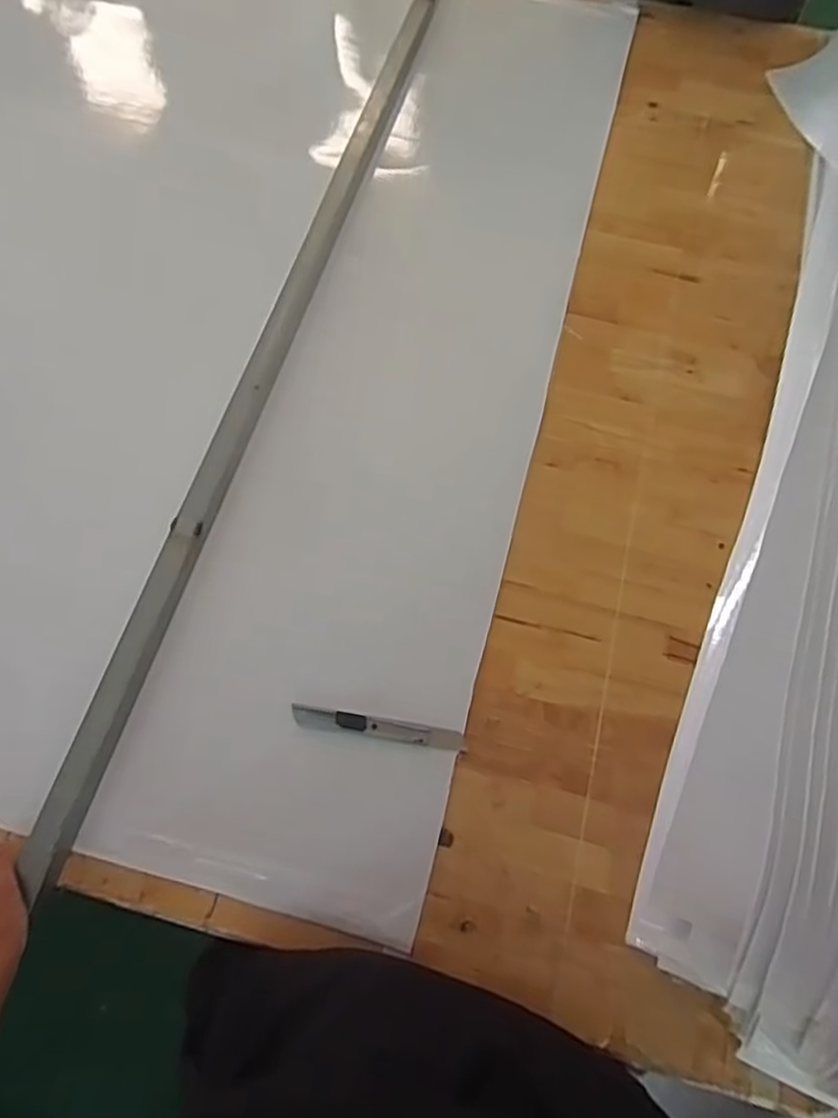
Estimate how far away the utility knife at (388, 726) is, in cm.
68.3
